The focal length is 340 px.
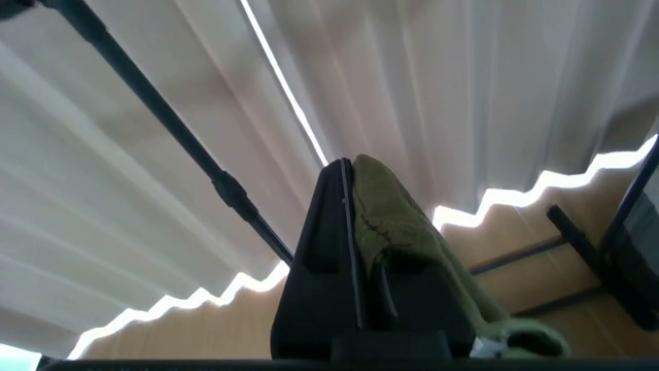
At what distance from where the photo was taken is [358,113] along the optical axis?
771 mm

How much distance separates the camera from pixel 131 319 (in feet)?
4.309

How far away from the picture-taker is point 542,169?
103.5 cm

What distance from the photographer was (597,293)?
0.894 metres

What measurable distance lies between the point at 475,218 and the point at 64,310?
1.489 metres

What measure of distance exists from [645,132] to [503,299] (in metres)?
0.641

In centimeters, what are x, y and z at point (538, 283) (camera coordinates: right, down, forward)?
(60.9, 28.6, 95.4)

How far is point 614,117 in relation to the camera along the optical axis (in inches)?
36.22

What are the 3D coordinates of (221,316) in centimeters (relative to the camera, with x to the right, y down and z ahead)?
(-38.3, 47.9, 120.4)

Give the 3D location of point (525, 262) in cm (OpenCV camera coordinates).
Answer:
(59.9, 23.4, 99.9)

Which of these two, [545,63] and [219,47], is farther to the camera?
[545,63]

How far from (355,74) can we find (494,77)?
335 millimetres

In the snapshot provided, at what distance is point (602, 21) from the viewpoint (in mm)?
698

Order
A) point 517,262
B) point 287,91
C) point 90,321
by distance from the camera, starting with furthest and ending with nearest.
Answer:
point 90,321 > point 517,262 > point 287,91

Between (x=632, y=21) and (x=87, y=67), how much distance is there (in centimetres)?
110.4

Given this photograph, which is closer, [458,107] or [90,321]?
[458,107]

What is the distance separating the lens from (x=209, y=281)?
120.9cm

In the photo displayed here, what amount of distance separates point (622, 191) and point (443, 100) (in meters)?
0.718

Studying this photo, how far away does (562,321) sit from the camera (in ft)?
2.903

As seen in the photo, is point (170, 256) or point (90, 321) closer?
point (170, 256)

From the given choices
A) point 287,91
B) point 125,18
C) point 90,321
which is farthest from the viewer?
point 90,321

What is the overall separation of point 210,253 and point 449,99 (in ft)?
2.831

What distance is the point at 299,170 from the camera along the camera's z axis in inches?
33.93
